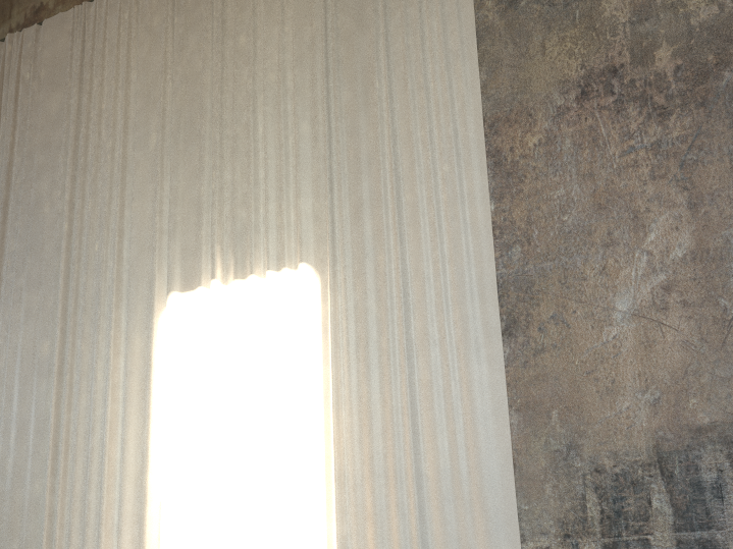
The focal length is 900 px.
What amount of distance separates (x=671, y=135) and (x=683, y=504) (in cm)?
308

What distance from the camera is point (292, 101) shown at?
9596 mm

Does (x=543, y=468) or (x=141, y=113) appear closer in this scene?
(x=543, y=468)

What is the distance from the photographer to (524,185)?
324 inches

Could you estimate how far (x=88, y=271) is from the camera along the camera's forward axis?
33.2 feet

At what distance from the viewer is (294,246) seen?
901 centimetres

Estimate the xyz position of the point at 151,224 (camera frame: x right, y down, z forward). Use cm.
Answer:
(-238, -55, 994)

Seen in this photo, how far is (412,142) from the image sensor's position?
869 cm

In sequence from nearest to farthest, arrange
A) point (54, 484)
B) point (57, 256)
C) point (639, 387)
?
point (639, 387) < point (54, 484) < point (57, 256)

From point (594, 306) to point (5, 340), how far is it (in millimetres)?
6823

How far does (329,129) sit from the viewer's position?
9.19 m

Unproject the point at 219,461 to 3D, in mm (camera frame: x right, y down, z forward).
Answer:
(-1427, 1821, 8544)

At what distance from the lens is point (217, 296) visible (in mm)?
9137

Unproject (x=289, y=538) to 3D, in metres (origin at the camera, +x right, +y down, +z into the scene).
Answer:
(-0.70, 2.39, 7.94)

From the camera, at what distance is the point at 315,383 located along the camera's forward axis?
837cm

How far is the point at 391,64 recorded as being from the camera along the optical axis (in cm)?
915

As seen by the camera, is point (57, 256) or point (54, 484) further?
point (57, 256)

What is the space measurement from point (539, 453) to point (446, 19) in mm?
4323

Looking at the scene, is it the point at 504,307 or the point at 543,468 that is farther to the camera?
the point at 504,307

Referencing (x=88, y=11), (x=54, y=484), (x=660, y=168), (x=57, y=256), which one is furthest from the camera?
(x=88, y=11)

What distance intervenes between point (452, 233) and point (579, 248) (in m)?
1.14

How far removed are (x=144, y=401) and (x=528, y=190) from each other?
442cm

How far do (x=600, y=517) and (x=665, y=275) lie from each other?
203 cm
